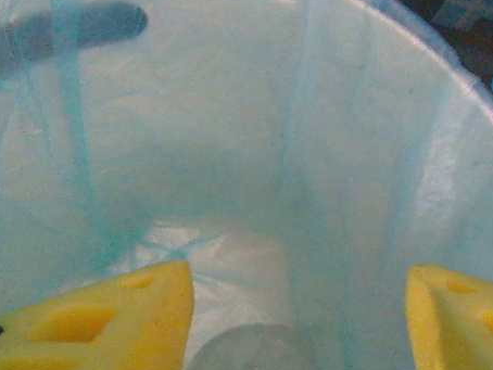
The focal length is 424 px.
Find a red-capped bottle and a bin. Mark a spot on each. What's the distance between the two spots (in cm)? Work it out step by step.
Red-capped bottle: at (239, 353), depth ≈ 33.3 cm
Bin: at (379, 143), depth ≈ 21.3 cm
Offset in the image plane ≈ 19.0 cm
Depth offset = 33.3 - 21.3 = 12.0 cm
Total distance = √(offset in the image plane² + depth offset²) = √(19.0² + 12.0²) = 22.5 cm
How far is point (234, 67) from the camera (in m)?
0.222
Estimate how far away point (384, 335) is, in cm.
24.7
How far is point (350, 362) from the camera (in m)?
0.286
